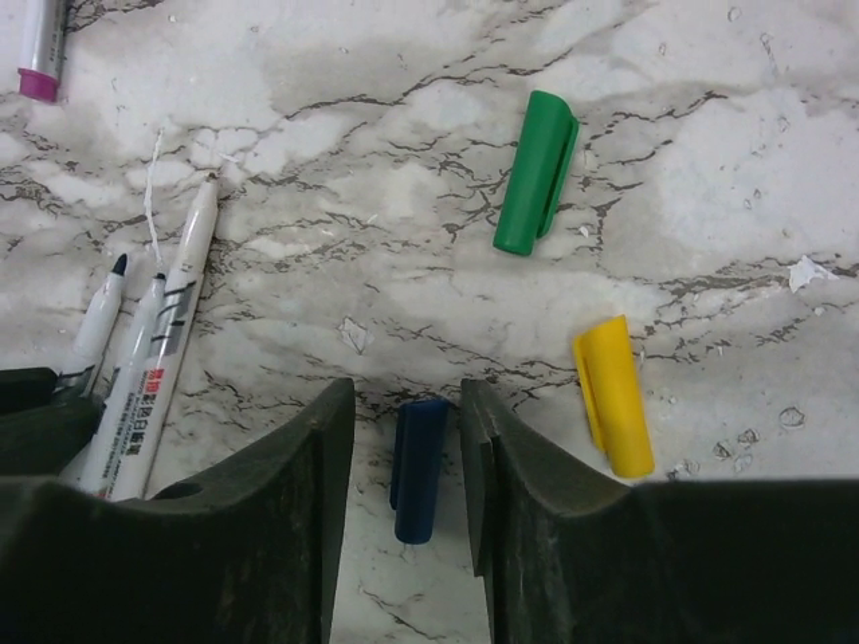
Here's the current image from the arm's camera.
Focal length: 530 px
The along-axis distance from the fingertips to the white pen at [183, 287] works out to 3.3 cm.
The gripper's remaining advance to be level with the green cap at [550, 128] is 4.4 cm.
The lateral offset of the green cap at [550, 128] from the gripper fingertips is 3.8 cm to the right.
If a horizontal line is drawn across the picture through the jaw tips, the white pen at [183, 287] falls above it.
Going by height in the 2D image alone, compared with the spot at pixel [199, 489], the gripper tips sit higher.
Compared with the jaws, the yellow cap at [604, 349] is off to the right.
